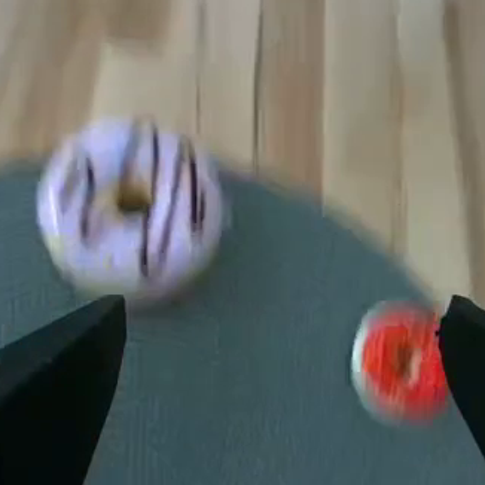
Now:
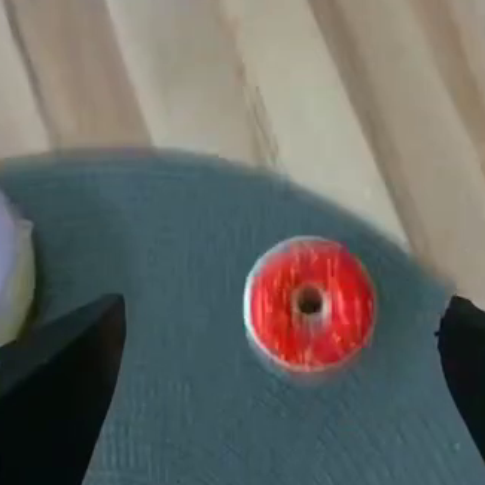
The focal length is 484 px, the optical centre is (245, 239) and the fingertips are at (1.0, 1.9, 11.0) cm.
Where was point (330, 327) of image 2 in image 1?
[414, 383]
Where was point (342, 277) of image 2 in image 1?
[434, 349]
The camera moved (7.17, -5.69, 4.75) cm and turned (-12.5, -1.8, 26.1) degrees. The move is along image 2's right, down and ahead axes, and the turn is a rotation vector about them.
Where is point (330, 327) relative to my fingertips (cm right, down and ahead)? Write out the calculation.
Match in image 1: (414, 383)
Lens distortion: small
Corrected for the turn = (414, 383) rotated by (12.5, 1.8, -26.1) degrees = (449, 188)
Shift in y = 188 − 327 = -139 px
Pixels from centre = 188 − 239 = -51 px
Depth = (focal length × move down − pixels from centre × move ahead) / shift = (484 × (-5.69) − (-51) × 4.75) / (-139) = (-2753.96 − (-242.25)) / (-139) = -2511.71 / (-139) = 18.1 cm
Right of the camera = (x − centre x) × depth / focal length = (330 − 245) × 18.1 / 484 = 3.2 cm
Down from the camera = (y − centre y) × depth / focal length = (327 − 239) × 18.1 / 484 = 3.3 cm
Offset = (right, down, depth) − fingertips = (3.2, 3.3, 18.1) − (1.0, 1.9, 11.0) = (2.2, 1.4, 7.1) cm
Between the fingers? no
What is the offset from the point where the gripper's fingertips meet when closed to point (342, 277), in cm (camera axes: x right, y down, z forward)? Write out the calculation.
Match in image 1: (434, 349)
Lens distortion: small
Corrected for the turn = (434, 349) rotated by (12.5, 1.8, -26.1) degrees = (456, 148)
Shift in y = 148 − 277 = -129 px
Pixels from centre = 148 − 239 = -91 px
Depth = (focal length × move down − pixels from centre × move ahead) / shift = (484 × (-5.69) − (-91) × 4.75) / (-129) = (-2753.96 − (-432.25)) / (-129) = -2321.71 / (-129) = 18.0 cm
Right of the camera = (x − centre x) × depth / focal length = (342 − 245) × 18.0 / 484 = 3.6 cm
Down from the camera = (y − centre y) × depth / focal length = (277 − 239) × 18.0 / 484 = 1.4 cm
Offset = (right, down, depth) − fingertips = (3.6, 1.4, 18.0) − (1.0, 1.9, 11.0) = (2.6, -0.5, 7.0) cm
Between the fingers? no
